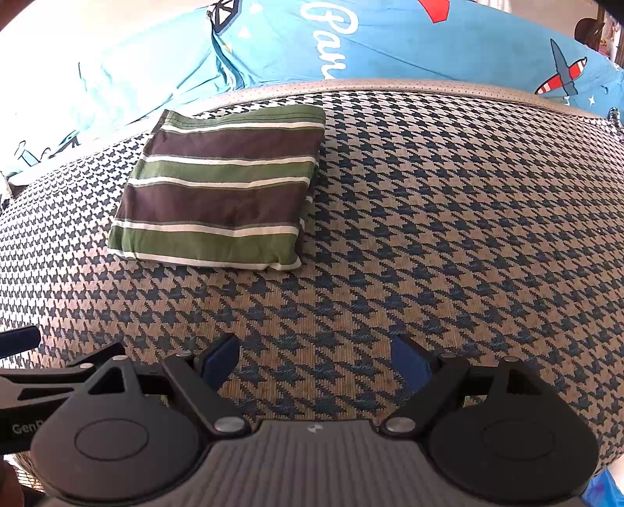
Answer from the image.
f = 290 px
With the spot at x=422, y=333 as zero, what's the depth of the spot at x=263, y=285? ~3.3 centimeters
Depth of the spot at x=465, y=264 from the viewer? ~21.1 centimeters
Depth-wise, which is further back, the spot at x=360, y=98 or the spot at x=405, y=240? the spot at x=360, y=98
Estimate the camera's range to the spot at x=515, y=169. ~26.4 centimeters
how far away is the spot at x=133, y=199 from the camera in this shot ~24.2 centimeters
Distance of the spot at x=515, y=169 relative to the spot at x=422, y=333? ~24.1 centimeters
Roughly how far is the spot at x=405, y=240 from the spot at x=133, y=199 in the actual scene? ~25.7 centimeters
